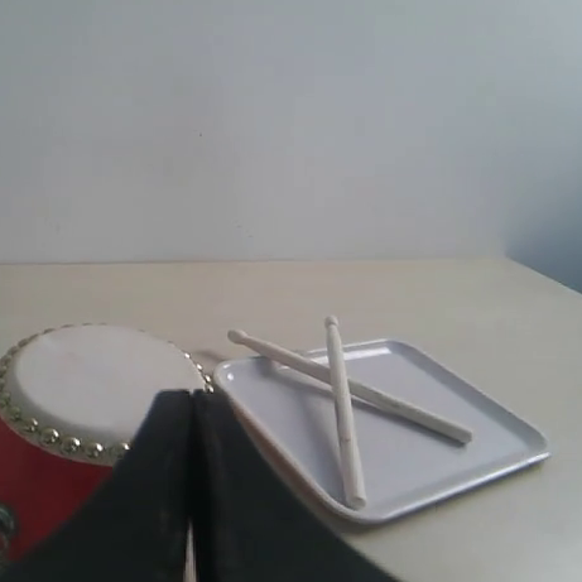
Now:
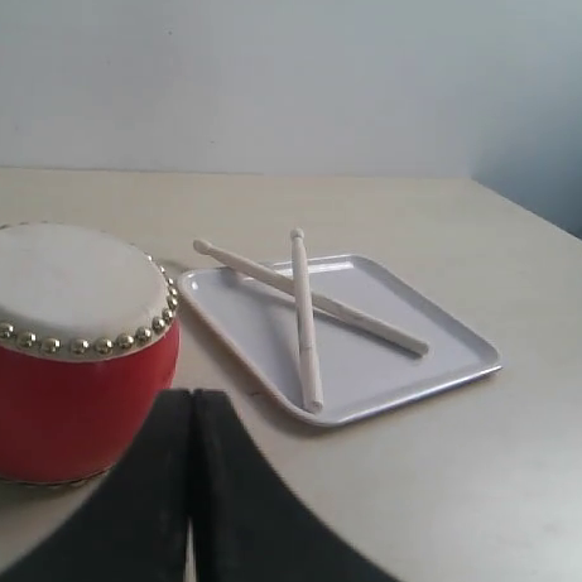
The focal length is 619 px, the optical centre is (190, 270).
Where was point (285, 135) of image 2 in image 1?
[314, 222]
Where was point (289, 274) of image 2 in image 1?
[325, 362]
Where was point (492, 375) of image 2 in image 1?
[541, 463]
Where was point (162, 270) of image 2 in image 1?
[199, 368]
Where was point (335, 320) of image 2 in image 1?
[373, 408]
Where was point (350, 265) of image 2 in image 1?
[387, 351]
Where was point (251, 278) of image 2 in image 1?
[287, 367]
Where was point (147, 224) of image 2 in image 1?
[181, 315]
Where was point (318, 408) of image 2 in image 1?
[361, 504]
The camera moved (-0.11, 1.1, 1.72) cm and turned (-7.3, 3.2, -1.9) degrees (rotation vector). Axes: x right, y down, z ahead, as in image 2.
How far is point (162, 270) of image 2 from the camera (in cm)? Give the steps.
In image 1: (199, 368)
Lens distortion: small
Corrected for the turn = (199, 368) rotated by (7.3, -3.2, 1.9) degrees = (163, 288)
Parallax in y = 288 - 270 = 18 px
Pixels from centre = 288 - 270 = 18 px
Depth = (focal length * move down - pixels from centre * move ahead) / parallax = (619 * 1.1 - 18 * 1.72) / 18 = (680.9 - 30.96) / 18 = 649.94 / 18 = 36.1 cm
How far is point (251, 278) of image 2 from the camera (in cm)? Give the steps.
In image 1: (287, 367)
Lens distortion: small
Corrected for the turn = (287, 367) rotated by (7.3, -3.2, 1.9) degrees = (249, 289)
Parallax in y = 289 - 278 = 11 px
Pixels from centre = 289 - 270 = 19 px
Depth = (focal length * move down - pixels from centre * move ahead) / parallax = (619 * 1.1 - 19 * 1.72) / 11 = (680.9 - 32.68) / 11 = 648.22 / 11 = 58.9 cm
